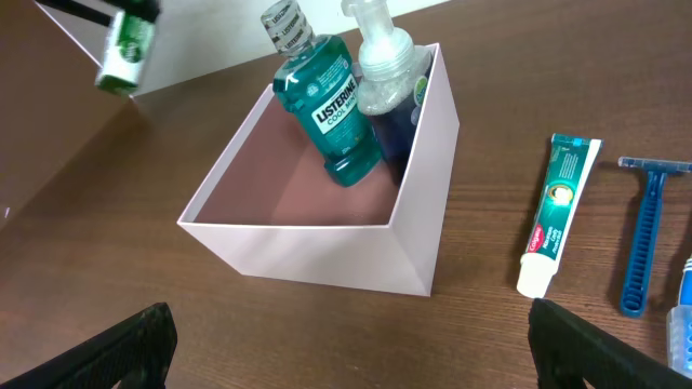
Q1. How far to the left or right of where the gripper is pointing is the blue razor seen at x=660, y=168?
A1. From here, 21.1 centimetres to the right.

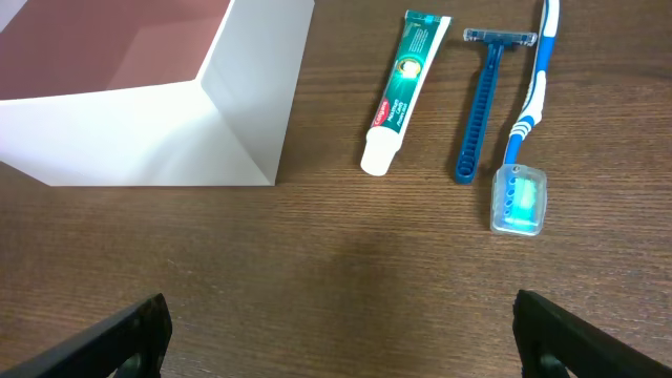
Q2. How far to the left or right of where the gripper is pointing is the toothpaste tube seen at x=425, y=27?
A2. From here, 6.7 centimetres to the right.

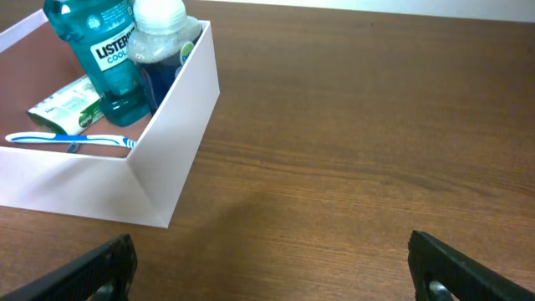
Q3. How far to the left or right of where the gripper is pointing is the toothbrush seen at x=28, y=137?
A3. From here, 24.9 centimetres to the left.

